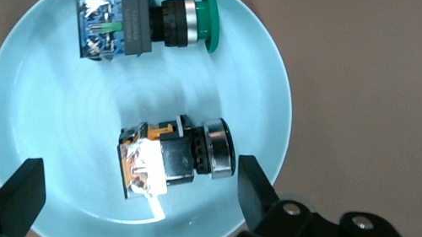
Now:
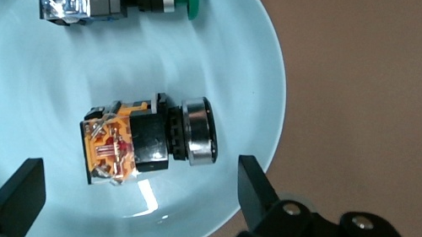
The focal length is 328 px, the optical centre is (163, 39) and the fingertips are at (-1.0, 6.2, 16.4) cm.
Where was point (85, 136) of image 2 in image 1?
[122, 157]
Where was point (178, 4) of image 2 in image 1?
[200, 40]
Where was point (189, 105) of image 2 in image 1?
[209, 125]
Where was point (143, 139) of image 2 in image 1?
[172, 158]
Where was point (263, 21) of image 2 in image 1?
[272, 51]
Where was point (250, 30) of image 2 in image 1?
[260, 58]
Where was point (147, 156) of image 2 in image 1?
[175, 173]
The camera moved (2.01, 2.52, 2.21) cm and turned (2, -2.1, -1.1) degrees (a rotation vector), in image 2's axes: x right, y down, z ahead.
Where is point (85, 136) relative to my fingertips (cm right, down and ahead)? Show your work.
Match in image 1: (122, 157)
Lens distortion: small
Without the rotation = (122, 157) rotated by (-2, 2.1, 1.1) degrees = (131, 169)
Disparity in x = 131 - 85 = 46 px
Pixels from centre = 131 - 163 = -32 px
Depth = (focal length × move right - pixels from centre × move ahead) / disparity = (328 × 2.01 - (-32) × 2.21) / 46 = (659.28 - (-70.72)) / 46 = 730 / 46 = 15.9 cm
Right of the camera = (x - centre x) × depth / focal length = (85 - 163) × 15.9 / 328 = -3.8 cm
Down from the camera = (y - centre y) × depth / focal length = (136 - 39) × 15.9 / 328 = 4.7 cm
From the fingertips = (right, down, depth) - fingertips = (-3.8, 4.7, 15.9) - (-1.0, 6.2, 16.4) = (-2.8, -1.5, -0.5) cm
If I closed now, would that point be between the fingertips? maybe
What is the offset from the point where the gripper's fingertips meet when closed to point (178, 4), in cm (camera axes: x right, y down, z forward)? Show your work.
Match in image 1: (200, 40)
Lens distortion: small
Without the rotation = (200, 40) rotated by (-2, 2.1, 1.1) degrees = (212, 52)
Disparity in y = 52 - 4 = 48 px
Pixels from centre = 52 - 39 = 13 px
Depth = (focal length × move down - pixels from centre × move ahead) / disparity = (328 × 2.52 - 13 × 2.21) / 48 = (826.56 - 28.73) / 48 = 797.83 / 48 = 16.6 cm
Right of the camera = (x - centre x) × depth / focal length = (178 - 163) × 16.6 / 328 = 0.8 cm
Down from the camera = (y - centre y) × depth / focal length = (4 - 39) × 16.6 / 328 = -1.8 cm
From the fingertips = (right, down, depth) - fingertips = (0.8, -1.8, 16.6) - (-1.0, 6.2, 16.4) = (1.8, -8.0, 0.2) cm
If I closed now, would that point be between the fingertips? no
